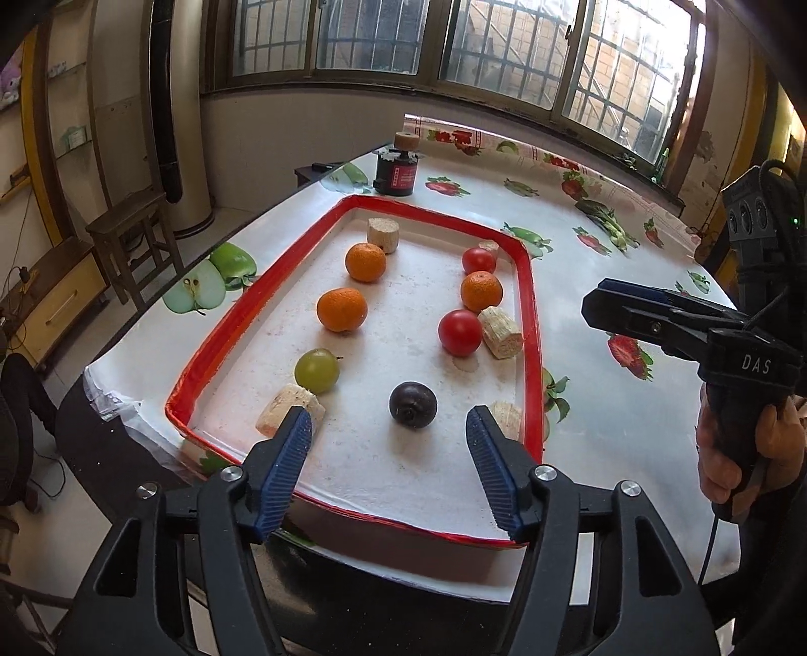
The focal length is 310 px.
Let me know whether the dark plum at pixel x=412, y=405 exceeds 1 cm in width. Yes
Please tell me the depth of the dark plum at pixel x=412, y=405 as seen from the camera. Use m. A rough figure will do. The dark plum at pixel x=412, y=405 sits about 0.17 m away.
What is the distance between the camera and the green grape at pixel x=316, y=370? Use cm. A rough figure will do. Depth: 18 cm.
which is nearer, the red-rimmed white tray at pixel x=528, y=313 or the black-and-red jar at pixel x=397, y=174 The red-rimmed white tray is closest.
